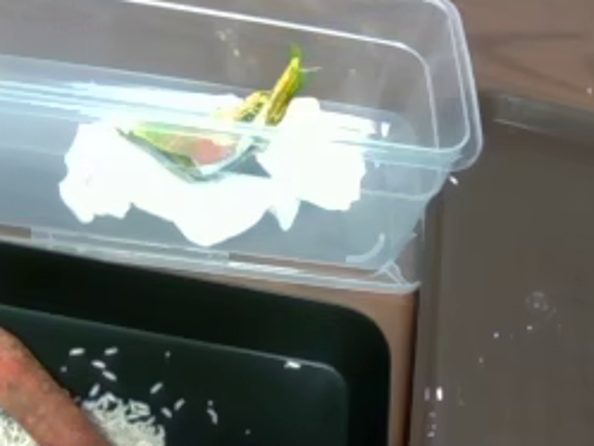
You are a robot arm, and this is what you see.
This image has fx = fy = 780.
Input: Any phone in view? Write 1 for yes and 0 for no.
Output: 0
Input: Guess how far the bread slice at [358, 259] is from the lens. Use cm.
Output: No bread slice in view, so I can't say.
Input: Any crumpled tissue in view? Write 1 for yes and 0 for no.
Output: 1
Input: camera to the point at [127, 239] distance pls
Use cm.
Output: Roughly 41.1 cm.
Input: Does the point at [518, 342] sit beyond the 20 cm mark from the camera? Write 1 for yes and 0 for no.
Output: 1
